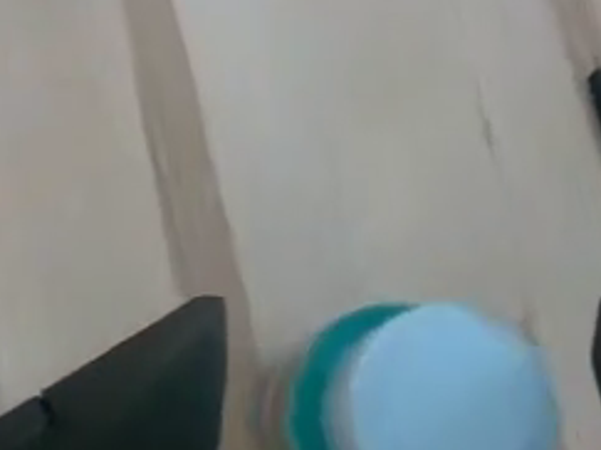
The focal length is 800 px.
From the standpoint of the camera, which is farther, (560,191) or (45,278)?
(560,191)

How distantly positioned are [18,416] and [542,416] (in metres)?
0.063

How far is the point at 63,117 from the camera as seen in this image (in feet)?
0.665

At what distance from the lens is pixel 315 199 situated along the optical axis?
0.680 ft

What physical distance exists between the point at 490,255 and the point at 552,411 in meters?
0.112

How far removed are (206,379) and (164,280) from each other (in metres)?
0.107

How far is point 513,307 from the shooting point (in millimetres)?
209

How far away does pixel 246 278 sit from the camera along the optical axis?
20.0 centimetres

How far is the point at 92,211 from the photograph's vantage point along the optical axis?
0.198 metres

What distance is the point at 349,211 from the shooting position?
8.19 inches

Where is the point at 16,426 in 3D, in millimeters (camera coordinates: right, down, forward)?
(-24, 17, 69)

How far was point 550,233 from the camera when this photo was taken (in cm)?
21.5

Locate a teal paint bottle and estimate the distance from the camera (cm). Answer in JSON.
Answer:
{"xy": [409, 416], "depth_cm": 10.1}

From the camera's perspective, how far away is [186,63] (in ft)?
0.691

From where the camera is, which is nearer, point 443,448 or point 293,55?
point 443,448

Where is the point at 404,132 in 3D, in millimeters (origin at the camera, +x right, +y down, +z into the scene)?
(28, -25, 215)

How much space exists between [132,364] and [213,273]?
0.117 meters

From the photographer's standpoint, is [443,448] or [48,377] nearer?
[443,448]
